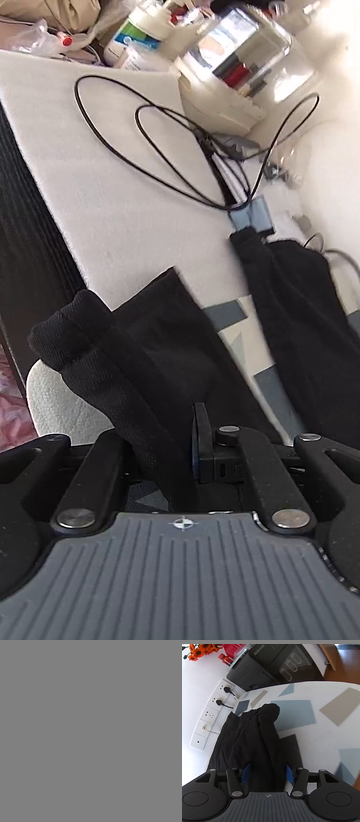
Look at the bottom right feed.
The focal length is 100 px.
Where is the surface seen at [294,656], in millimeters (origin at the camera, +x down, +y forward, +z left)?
(-322, 333, -100)

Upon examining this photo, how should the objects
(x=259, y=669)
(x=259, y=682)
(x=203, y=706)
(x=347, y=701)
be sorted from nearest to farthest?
(x=347, y=701), (x=259, y=669), (x=259, y=682), (x=203, y=706)

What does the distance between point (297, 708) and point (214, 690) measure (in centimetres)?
47.5

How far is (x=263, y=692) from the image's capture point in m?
0.349

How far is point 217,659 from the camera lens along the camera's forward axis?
0.404m

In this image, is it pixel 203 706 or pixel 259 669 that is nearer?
pixel 259 669

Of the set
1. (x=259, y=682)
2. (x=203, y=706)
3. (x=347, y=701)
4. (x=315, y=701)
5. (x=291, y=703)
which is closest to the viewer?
(x=347, y=701)

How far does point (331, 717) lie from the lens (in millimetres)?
142

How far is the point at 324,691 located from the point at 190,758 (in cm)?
70.4

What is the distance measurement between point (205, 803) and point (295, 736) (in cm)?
16.7

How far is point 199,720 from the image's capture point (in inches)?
18.00

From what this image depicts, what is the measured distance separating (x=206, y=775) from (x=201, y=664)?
0.604 m

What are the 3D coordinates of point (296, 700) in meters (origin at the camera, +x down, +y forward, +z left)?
(-0.072, 0.216, -0.057)

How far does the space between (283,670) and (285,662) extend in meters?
0.039

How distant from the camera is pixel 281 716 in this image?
233mm

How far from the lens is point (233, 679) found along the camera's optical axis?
434 millimetres

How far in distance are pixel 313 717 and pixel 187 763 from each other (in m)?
0.696

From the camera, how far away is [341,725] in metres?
0.125

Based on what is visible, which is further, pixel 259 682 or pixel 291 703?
pixel 259 682

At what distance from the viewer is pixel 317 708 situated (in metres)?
0.169

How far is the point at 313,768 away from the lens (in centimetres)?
13.3

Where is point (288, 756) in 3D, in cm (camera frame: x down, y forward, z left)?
(4.1, 17.3, -3.0)

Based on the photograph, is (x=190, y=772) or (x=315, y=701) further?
(x=190, y=772)
